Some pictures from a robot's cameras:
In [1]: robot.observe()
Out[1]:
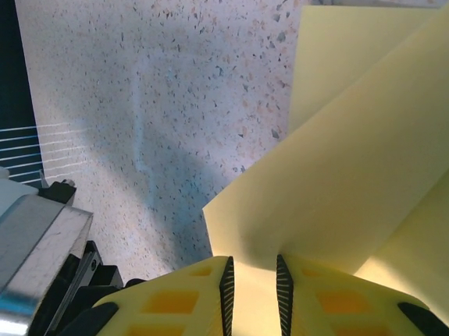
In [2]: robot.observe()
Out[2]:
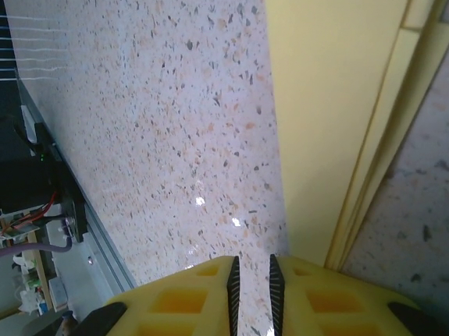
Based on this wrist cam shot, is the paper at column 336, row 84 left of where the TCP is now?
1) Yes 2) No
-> 2) No
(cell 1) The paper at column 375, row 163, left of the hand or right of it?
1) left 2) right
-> 2) right
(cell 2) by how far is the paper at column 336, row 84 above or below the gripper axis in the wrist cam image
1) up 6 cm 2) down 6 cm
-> 1) up 6 cm
